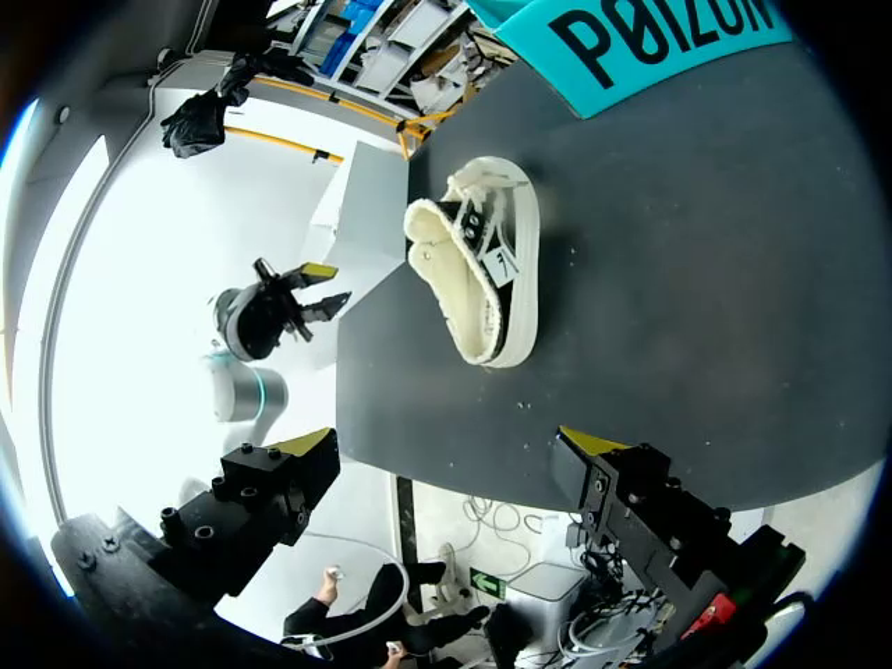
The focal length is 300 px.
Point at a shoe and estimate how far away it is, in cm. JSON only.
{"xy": [475, 237], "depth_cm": 26.5}
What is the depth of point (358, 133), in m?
1.80
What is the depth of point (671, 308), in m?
0.18
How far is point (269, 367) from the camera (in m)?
1.37
